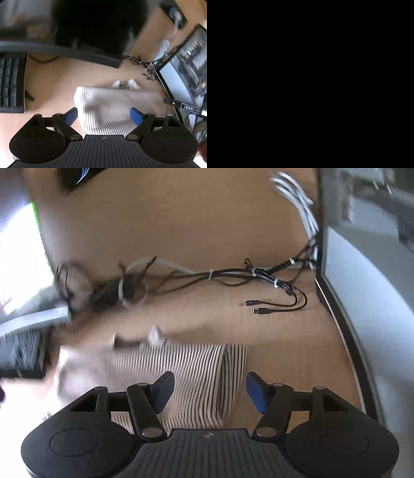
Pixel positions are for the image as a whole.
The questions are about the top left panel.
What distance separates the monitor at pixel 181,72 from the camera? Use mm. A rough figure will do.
363 millimeters.
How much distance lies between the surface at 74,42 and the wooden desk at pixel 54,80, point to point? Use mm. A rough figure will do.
117 millimeters.
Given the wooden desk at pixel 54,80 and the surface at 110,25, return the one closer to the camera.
The surface at 110,25.
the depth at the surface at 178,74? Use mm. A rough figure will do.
352 millimeters.
